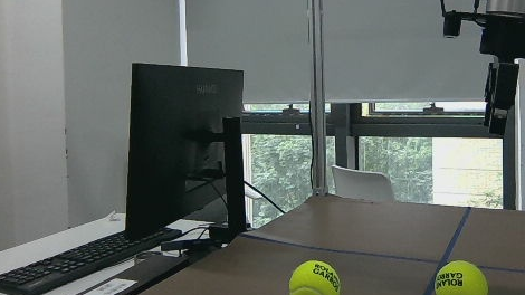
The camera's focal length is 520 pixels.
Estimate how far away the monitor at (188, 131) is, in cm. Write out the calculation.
Actual size: about 31.2 cm
Endpoints: (185, 217), (191, 67)
Apparent size = sqrt((191 - 185)^2 + (217 - 67)^2) = 150 px
Depth = focal length * actual size / apparent size = 520 * 31.2 / 150 = 108.2 cm
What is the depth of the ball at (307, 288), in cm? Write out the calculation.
Actual size: about 6.6 cm
Endpoints: (289, 288), (340, 288)
Apparent size = 340 - 289 = 51 px
Depth = focal length * actual size / apparent size = 520 * 6.6 / 51 = 67.3 cm
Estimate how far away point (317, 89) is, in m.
1.354
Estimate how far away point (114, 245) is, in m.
1.252
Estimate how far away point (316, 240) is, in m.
0.999
